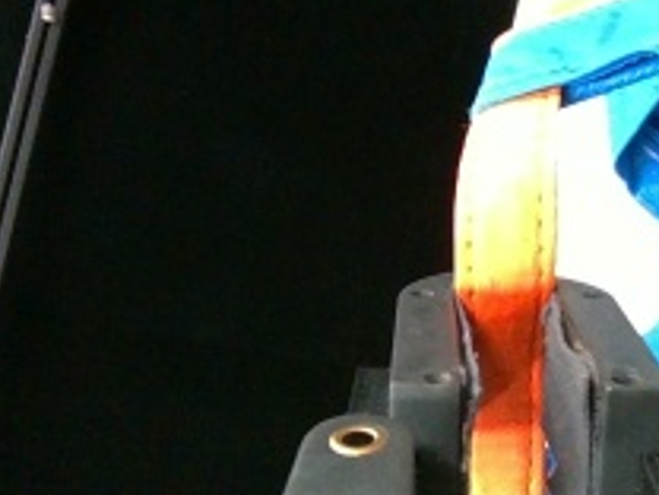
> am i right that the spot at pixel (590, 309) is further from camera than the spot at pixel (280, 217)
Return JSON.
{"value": false}
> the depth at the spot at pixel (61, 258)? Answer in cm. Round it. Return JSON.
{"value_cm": 110}
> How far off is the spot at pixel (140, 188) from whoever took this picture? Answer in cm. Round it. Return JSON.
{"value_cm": 113}
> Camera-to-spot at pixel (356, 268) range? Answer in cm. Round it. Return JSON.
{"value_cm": 125}
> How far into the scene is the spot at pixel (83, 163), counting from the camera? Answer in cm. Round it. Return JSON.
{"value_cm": 110}
